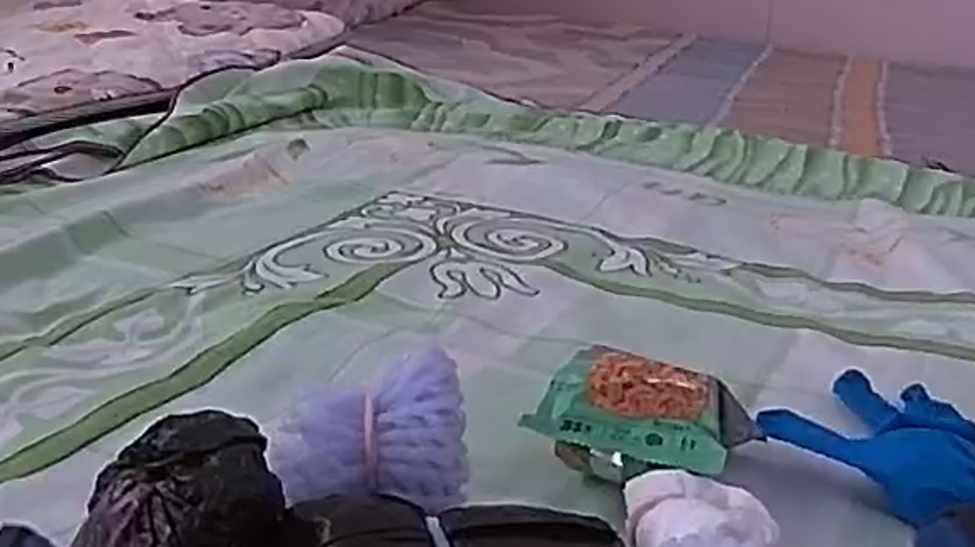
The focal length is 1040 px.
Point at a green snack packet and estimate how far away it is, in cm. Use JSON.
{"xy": [619, 412], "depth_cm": 39.4}
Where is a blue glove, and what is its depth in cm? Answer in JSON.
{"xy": [930, 458], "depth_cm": 36.3}
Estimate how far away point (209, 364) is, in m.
0.477
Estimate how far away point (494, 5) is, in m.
1.938
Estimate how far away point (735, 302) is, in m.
0.598
